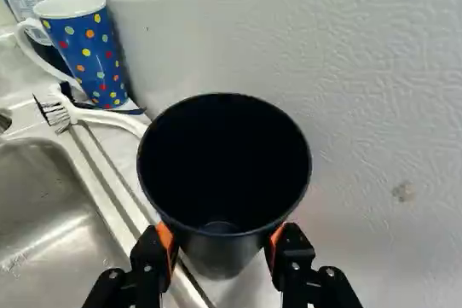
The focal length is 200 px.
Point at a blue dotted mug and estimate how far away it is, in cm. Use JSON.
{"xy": [73, 19], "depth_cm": 23.9}
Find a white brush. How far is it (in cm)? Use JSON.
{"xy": [56, 108], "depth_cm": 29.1}
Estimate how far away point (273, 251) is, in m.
0.133
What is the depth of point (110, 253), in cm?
41.3
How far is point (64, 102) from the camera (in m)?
0.296
